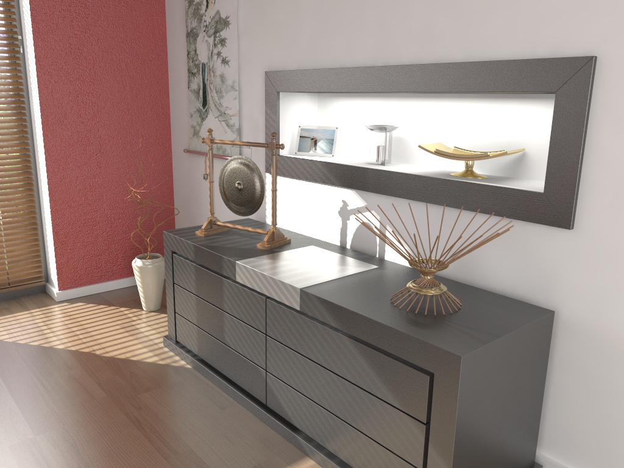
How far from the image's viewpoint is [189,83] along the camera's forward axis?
10.8 feet

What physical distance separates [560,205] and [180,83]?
253 centimetres

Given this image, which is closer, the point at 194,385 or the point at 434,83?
the point at 434,83

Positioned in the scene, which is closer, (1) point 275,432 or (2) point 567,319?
(2) point 567,319

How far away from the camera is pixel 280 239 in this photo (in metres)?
2.41

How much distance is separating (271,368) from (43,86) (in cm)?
217

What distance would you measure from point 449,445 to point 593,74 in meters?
1.12

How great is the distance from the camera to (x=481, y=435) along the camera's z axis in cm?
153

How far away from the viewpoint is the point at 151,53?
3.43m

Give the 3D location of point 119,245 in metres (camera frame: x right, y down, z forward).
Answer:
(-1.26, 0.08, 3.54)

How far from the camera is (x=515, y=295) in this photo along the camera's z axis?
1.86 metres

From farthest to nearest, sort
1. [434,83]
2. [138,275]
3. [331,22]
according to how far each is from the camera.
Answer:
[138,275], [331,22], [434,83]

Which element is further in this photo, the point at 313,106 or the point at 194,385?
the point at 313,106

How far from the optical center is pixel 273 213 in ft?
7.74

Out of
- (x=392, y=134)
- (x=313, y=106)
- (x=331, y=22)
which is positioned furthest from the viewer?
(x=313, y=106)

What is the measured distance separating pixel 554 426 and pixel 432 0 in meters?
1.54

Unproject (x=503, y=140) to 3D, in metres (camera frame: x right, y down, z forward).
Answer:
(0.74, -0.36, 2.08)

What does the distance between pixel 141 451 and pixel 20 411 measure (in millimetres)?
605

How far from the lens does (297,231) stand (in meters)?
2.73

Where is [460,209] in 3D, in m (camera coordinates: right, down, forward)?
(0.54, -0.09, 1.95)

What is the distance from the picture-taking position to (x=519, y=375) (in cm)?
161

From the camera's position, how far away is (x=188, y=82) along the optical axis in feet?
10.9

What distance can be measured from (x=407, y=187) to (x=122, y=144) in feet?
6.83
